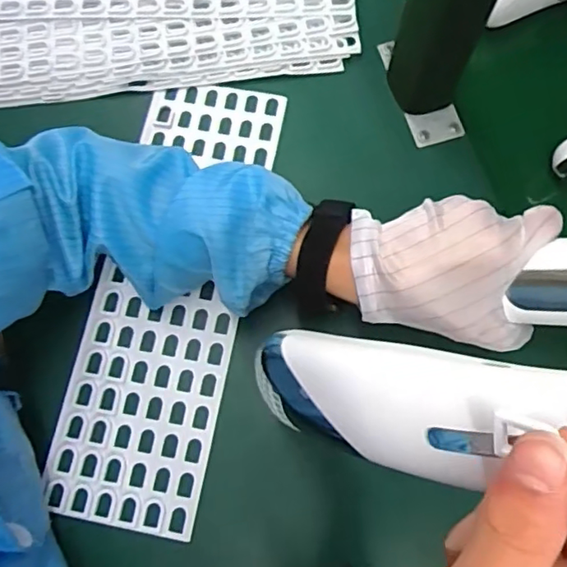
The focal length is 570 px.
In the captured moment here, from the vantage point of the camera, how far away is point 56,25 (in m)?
0.471

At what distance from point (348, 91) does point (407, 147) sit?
68mm

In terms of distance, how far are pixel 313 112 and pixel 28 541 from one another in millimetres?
363

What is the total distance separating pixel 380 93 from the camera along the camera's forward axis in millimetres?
461

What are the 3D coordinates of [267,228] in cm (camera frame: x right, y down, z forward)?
(-1.0, -3.3, 34.3)

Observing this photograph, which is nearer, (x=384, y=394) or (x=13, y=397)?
(x=384, y=394)

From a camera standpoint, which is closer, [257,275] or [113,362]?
[257,275]

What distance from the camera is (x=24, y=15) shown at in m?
0.474

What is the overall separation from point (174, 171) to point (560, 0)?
361mm

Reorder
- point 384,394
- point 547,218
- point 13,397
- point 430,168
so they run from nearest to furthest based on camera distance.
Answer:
1. point 384,394
2. point 547,218
3. point 13,397
4. point 430,168

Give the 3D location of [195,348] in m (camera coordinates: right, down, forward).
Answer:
(-0.064, 0.048, 0.413)

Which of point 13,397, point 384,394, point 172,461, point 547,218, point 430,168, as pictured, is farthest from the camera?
point 430,168

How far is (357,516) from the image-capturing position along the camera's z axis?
1.281 feet

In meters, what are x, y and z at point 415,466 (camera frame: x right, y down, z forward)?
(0.050, 0.070, 0.215)

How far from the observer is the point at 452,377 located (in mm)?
198

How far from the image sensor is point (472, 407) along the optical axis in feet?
0.632

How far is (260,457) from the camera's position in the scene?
41.7 centimetres

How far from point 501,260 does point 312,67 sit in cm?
24.4

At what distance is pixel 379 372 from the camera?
21.9 cm

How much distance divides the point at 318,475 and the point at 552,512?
0.279 meters

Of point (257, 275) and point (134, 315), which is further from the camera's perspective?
point (134, 315)

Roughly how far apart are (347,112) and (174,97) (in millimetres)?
143

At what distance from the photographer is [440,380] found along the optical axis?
0.201 meters
